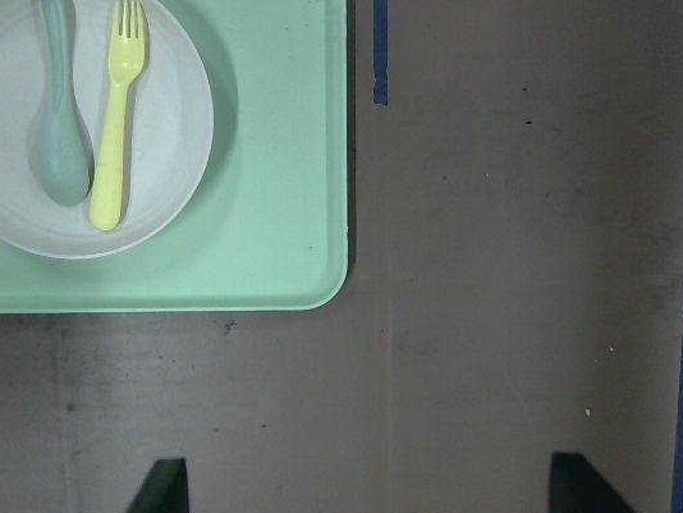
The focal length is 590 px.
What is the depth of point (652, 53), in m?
0.433
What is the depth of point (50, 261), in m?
0.440
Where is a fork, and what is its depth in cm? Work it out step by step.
Pixel: (129, 37)
Opposite edges: (105, 230), (133, 0)
Span in the image = √((133 - 105)² + (230 - 0)²) = 232 px
Physical span ≈ 16.2 cm
Depth = focal length × physical span / span in the image = 590 × 16.2 / 232 = 41.2 cm
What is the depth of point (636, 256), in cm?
45.0
